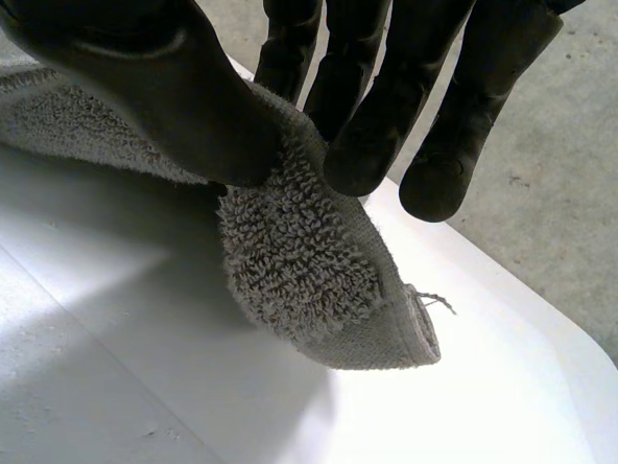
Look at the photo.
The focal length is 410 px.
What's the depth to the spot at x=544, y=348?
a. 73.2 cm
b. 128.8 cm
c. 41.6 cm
c.
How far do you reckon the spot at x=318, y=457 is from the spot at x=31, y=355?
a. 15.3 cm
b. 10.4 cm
b.
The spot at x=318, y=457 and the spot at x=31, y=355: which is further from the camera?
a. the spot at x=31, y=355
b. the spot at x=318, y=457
b.
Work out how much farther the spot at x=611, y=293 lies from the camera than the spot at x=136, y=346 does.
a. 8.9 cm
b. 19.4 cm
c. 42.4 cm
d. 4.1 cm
c.
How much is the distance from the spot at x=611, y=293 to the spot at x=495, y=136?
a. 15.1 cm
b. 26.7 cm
b.
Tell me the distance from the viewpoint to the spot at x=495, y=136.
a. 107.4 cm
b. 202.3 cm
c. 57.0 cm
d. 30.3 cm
c.
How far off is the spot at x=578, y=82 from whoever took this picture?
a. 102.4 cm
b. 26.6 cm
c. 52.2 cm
c.
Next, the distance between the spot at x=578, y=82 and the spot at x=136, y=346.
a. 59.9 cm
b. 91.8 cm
a.
